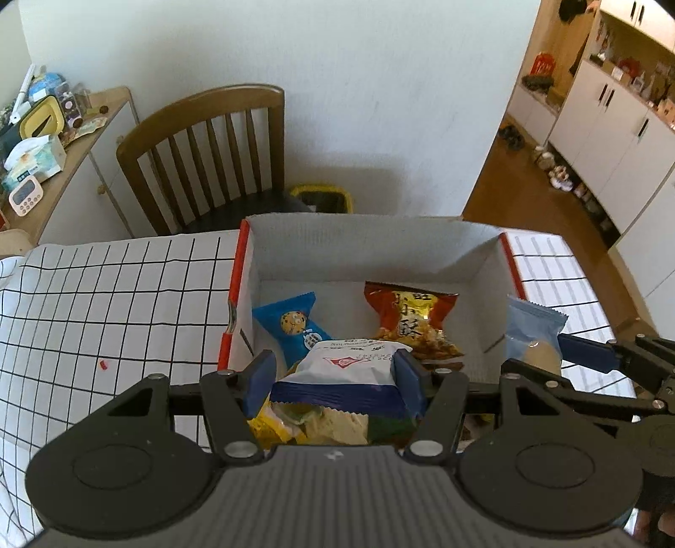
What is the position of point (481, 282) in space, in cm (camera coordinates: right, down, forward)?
(18.3, 0.2, 36.3)

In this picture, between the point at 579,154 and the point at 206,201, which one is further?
the point at 579,154

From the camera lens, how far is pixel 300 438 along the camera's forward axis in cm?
27.0

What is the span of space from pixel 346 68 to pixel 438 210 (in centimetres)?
80.6

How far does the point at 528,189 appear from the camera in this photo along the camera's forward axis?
5.967 ft

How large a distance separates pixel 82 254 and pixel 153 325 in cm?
21.6

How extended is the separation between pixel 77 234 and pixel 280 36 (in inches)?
28.70

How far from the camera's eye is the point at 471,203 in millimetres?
1676

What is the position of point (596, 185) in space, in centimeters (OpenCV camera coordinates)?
(180.9, -65.8, 153.6)

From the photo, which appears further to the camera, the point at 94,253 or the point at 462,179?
the point at 462,179

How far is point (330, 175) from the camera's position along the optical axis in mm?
1151

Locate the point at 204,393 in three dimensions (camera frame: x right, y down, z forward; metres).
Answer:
(-0.038, 0.033, 0.083)

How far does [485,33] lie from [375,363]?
3.526ft

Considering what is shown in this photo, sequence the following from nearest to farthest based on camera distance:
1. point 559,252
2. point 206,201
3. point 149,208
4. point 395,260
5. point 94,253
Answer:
point 395,260 < point 94,253 < point 559,252 < point 149,208 < point 206,201

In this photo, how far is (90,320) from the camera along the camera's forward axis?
1.100ft

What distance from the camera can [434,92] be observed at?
875 millimetres

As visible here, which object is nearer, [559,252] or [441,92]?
[559,252]

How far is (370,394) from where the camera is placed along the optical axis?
0.134 m

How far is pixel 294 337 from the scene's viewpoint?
311mm

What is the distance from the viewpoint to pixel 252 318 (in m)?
0.324

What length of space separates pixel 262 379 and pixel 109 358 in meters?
0.326

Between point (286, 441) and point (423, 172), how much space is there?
1.164 meters

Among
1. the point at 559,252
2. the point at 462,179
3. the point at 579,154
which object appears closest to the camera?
the point at 559,252
